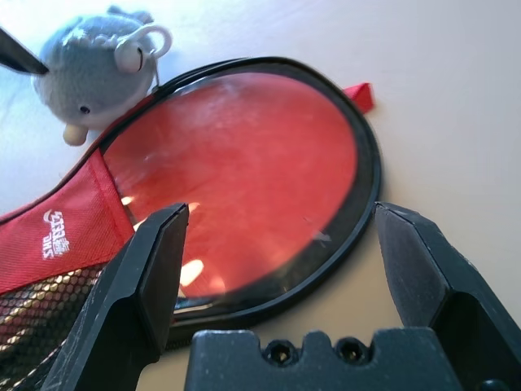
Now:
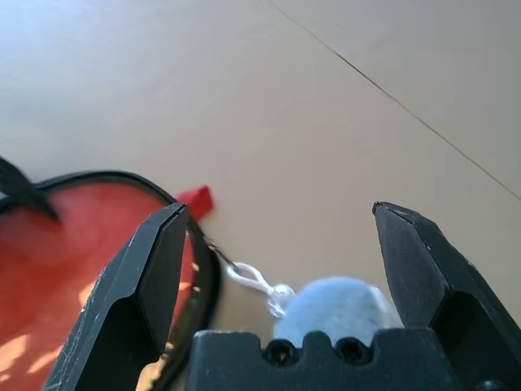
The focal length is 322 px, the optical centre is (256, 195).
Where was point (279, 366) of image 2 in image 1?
on the gripper
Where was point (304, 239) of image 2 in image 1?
[500, 144]
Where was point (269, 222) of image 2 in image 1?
[448, 123]
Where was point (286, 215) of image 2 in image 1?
[472, 116]
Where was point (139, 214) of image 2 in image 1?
[291, 102]
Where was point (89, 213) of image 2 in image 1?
[239, 99]
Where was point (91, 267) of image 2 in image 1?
[241, 149]
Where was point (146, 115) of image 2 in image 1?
[296, 13]
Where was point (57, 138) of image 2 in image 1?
[209, 37]
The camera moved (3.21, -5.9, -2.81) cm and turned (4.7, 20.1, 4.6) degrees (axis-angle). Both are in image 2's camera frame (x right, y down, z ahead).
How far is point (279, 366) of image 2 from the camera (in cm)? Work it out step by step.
In image 1: it moves with the camera, so can't triangulate
Estimated depth ≈ 5.5 cm
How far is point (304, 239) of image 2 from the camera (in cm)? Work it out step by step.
In image 1: (500, 144)
Lens distortion: small
With the camera's turn undone = (500, 144) rotated by (-4.7, -20.1, -4.6) degrees = (351, 165)
Shift in y = 165 - 239 = -74 px
Pixels from centre = 165 - 195 = -30 px
Depth = (focal length × move down - pixels from centre × move ahead) / shift = (322 × (-5.9) - (-30) × (-2.81)) / (-74) = (-1899.8 - 84.3) / (-74) = -1984.1 / (-74) = 26.8 cm
